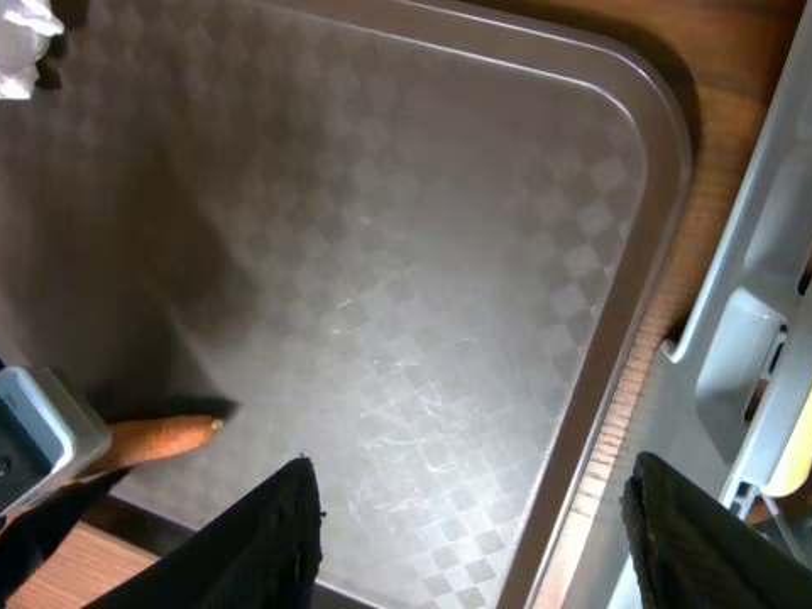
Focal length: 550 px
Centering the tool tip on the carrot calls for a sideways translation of 147 millimetres left.
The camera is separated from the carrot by 252 millimetres.
